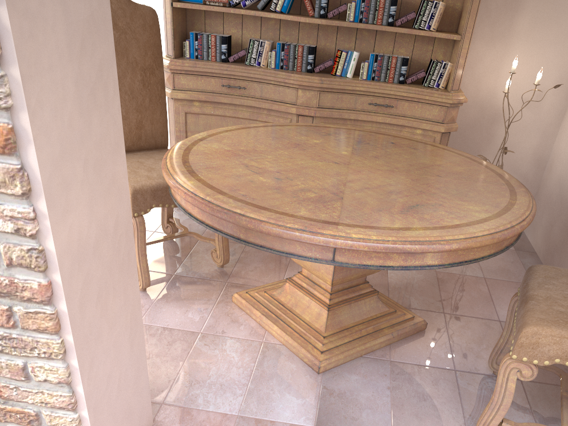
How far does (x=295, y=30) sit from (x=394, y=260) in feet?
7.85

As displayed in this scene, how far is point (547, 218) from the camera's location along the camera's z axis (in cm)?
346

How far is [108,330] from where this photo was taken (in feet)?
4.47

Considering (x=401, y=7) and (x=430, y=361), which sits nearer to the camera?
(x=430, y=361)

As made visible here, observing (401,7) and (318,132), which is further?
(401,7)

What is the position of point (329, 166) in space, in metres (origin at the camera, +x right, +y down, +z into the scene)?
(0.19, -0.18, 2.24)

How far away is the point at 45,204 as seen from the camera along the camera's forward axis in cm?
107

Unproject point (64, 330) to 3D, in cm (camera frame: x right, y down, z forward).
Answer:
(-50, 26, 117)

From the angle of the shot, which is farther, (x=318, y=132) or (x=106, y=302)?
(x=318, y=132)

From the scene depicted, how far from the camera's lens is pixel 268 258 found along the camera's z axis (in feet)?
10.2

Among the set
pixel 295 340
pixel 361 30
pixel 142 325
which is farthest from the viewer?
pixel 361 30

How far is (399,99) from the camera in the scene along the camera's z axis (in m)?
3.46

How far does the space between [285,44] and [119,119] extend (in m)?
2.33

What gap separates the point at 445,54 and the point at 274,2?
109 centimetres

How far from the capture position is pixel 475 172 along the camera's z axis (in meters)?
2.34

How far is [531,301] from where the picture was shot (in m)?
1.73

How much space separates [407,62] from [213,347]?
2184 mm

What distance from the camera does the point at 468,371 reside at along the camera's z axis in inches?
85.9

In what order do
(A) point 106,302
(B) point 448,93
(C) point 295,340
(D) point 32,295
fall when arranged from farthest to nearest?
1. (B) point 448,93
2. (C) point 295,340
3. (A) point 106,302
4. (D) point 32,295

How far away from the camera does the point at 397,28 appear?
3381mm

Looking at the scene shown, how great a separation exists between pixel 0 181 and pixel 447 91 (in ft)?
9.47

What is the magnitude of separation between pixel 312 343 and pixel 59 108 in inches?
56.1

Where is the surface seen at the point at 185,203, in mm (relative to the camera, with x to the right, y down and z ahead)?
(-353, -27, 1941)
